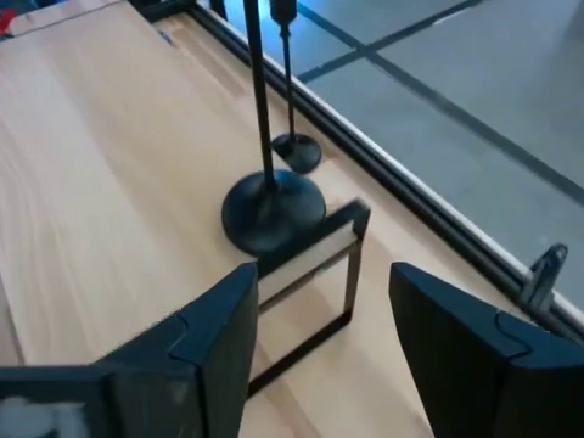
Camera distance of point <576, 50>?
78.9 in.
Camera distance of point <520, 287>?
14.3 in.
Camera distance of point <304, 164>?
18.8 in.
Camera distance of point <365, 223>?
9.4 in.
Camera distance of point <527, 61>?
77.7 in.
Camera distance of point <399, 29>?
86.0 in.
